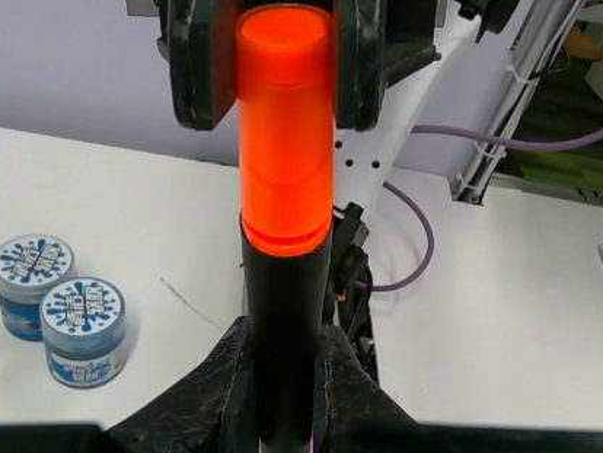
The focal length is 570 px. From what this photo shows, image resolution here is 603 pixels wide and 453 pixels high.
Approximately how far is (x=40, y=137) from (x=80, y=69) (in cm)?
9.8

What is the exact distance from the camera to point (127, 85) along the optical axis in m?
0.731

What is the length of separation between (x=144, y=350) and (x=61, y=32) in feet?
1.321

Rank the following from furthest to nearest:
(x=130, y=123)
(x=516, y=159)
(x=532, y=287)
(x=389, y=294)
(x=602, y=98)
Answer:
(x=602, y=98) → (x=516, y=159) → (x=130, y=123) → (x=532, y=287) → (x=389, y=294)

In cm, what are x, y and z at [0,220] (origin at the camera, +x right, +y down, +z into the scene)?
(-31.0, -0.5, 59.5)

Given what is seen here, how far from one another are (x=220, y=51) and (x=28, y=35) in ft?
2.352

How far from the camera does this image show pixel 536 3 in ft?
2.154

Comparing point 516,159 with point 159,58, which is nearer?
point 159,58

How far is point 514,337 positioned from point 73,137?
61.3 centimetres

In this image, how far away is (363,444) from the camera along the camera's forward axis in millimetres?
33

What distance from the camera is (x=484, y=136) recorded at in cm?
74.3

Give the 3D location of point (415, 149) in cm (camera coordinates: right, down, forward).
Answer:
(16.0, -10.7, 80.8)

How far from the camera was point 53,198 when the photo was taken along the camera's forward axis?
0.638 meters

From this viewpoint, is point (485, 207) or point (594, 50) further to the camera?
point (594, 50)

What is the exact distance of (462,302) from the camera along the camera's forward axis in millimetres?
658

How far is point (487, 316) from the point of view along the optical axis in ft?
2.126

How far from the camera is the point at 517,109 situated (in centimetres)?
72.5

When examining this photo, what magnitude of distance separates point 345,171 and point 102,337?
0.235 meters

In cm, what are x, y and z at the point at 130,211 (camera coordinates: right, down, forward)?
(-19.2, -1.5, 65.1)

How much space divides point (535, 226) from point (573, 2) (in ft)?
0.982

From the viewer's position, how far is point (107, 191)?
66.8 centimetres

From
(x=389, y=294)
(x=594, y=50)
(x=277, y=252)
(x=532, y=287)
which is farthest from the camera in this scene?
(x=594, y=50)

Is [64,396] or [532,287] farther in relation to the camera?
[532,287]
